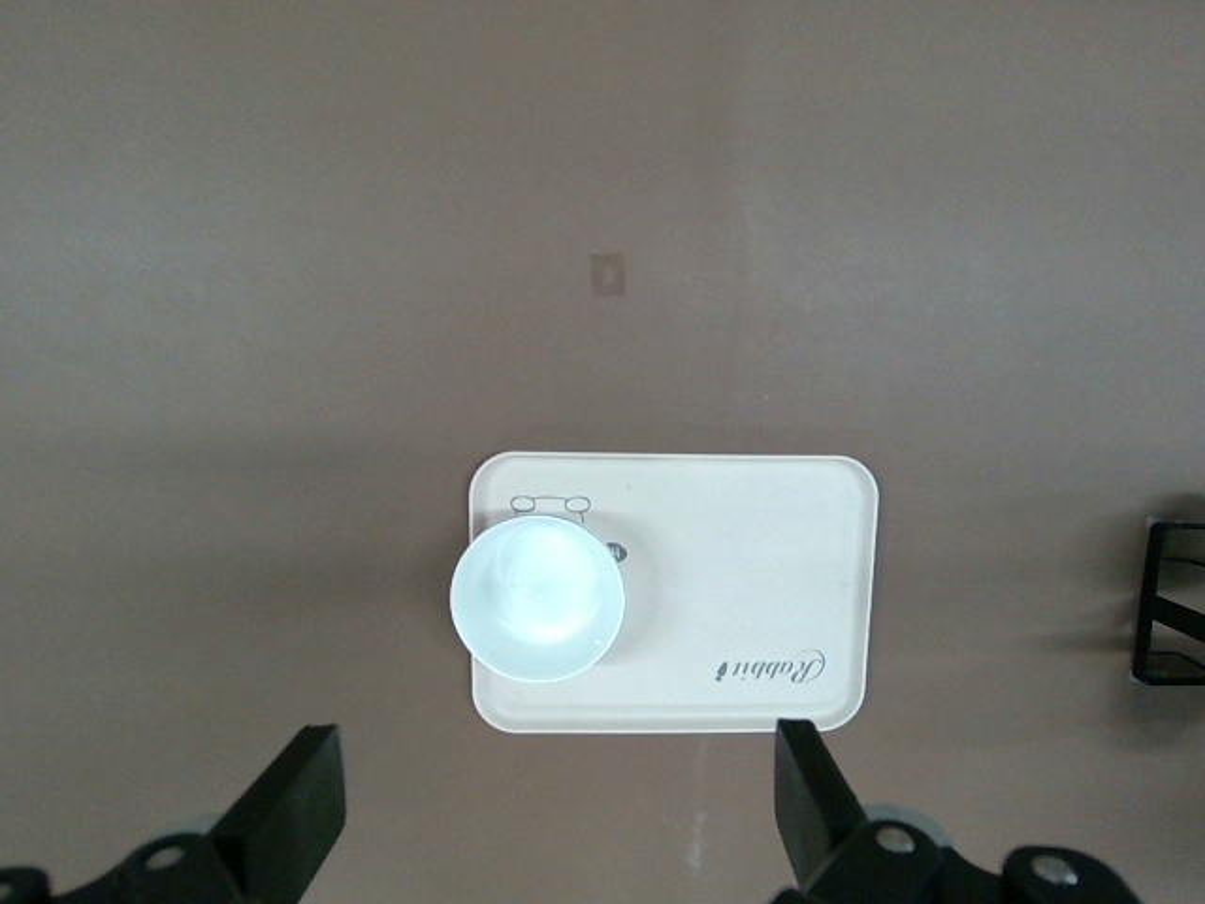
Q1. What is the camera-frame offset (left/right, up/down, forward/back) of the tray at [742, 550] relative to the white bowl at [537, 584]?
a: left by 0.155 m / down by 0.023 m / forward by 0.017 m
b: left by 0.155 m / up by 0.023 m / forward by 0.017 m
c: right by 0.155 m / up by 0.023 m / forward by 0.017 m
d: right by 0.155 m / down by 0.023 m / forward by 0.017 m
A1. c

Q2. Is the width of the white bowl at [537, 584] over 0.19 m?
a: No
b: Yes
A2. a

